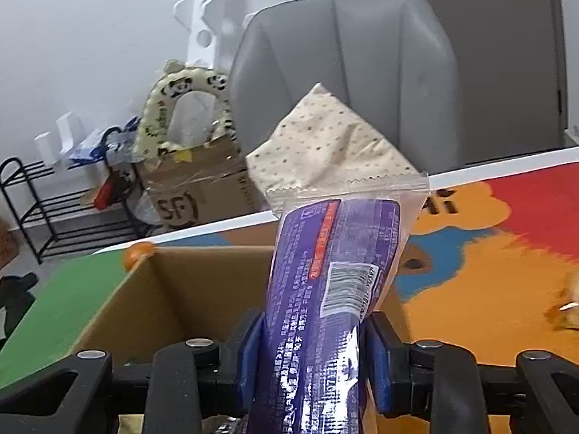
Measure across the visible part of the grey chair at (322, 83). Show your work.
True size ≈ 45.1 cm
Opposite edges: (228, 88), (458, 77)
Size in pixels = √((458 − 228)² + (88 − 77)²) = 230 px
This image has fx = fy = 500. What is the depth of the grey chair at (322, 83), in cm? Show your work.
Depth = focal length × true size ÷ size in pixels = 500 × 45.1 ÷ 230 = 98.0 cm
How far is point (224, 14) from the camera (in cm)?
172.7
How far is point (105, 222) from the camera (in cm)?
209.2
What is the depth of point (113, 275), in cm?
49.4
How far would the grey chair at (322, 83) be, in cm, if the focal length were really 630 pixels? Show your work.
Depth = focal length × true size ÷ size in pixels = 630 × 45.1 ÷ 230 = 123.5 cm
